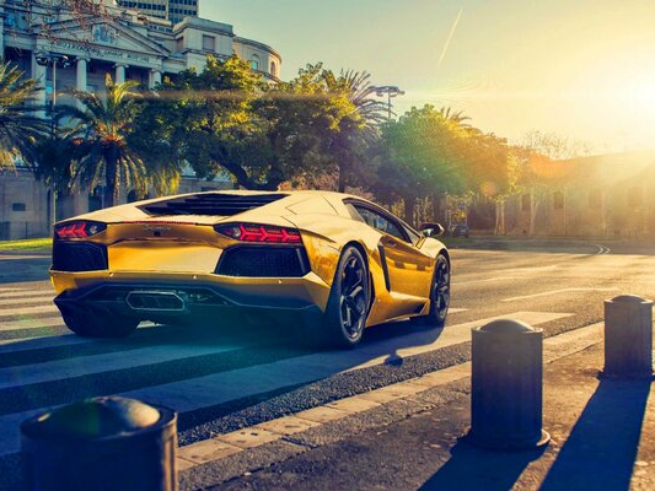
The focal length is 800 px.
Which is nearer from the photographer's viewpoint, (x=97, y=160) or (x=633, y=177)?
(x=97, y=160)

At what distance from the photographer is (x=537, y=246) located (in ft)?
136

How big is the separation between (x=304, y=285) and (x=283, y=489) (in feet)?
8.96

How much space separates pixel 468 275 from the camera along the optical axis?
17.3m

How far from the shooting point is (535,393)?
3.80 meters

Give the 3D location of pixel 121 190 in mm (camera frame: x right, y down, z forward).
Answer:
(-16643, -4409, 64768)

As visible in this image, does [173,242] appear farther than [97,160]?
No

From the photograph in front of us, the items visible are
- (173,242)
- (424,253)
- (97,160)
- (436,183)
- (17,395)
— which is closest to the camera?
(17,395)

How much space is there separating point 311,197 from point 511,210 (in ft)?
225

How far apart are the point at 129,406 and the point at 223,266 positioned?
369 cm

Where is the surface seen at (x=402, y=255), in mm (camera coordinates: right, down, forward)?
(683, 95, 7295)

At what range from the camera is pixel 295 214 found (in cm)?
621

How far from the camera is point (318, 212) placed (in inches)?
256

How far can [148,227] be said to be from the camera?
5933 mm

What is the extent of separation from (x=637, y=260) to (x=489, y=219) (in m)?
50.5

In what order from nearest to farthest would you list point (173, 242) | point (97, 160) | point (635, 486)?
point (635, 486), point (173, 242), point (97, 160)

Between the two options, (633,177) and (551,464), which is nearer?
(551,464)

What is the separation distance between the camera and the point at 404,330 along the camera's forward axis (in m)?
7.78

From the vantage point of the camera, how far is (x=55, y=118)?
1607 inches

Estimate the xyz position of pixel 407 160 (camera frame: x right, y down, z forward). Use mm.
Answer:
(5111, -5464, 51240)

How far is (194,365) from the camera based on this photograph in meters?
5.57

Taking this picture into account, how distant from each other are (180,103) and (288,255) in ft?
109

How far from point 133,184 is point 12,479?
134 feet
